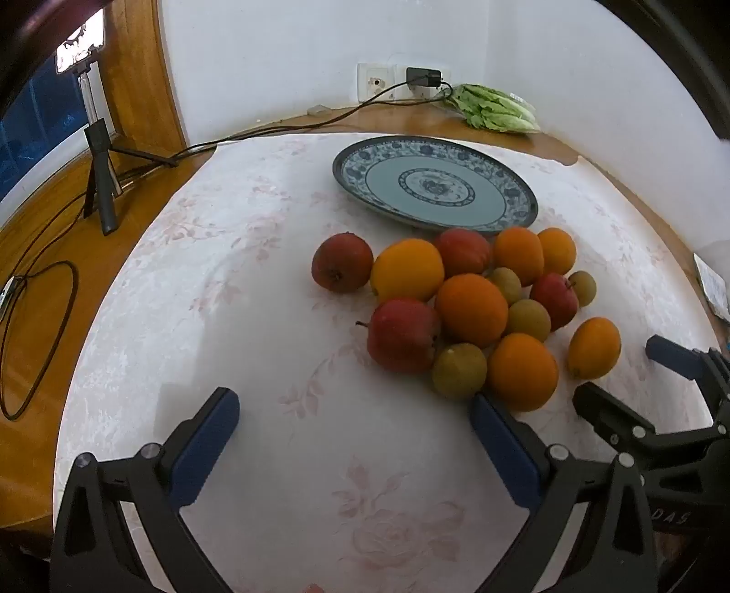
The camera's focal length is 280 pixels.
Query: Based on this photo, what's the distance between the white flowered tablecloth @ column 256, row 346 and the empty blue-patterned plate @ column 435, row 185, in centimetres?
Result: 19.1 centimetres
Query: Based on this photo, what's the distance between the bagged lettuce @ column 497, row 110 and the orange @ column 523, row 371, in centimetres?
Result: 51.6 centimetres
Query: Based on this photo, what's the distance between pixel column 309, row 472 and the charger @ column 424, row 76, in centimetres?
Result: 61.8 centimetres
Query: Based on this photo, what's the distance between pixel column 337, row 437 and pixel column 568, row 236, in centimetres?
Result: 18.7 centimetres
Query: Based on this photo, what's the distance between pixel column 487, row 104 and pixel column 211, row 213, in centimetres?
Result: 49.7 centimetres
